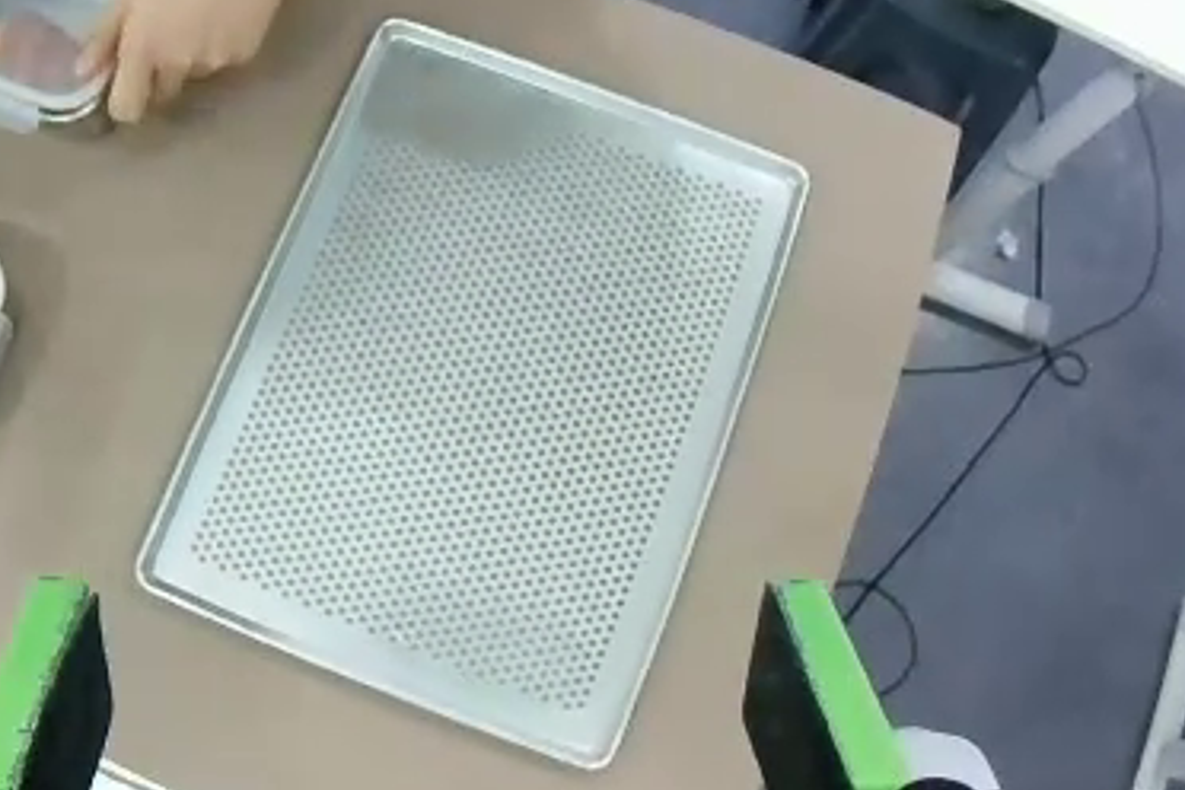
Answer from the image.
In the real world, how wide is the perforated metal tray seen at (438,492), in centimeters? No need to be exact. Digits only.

31

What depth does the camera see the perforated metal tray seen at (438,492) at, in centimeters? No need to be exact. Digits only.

69

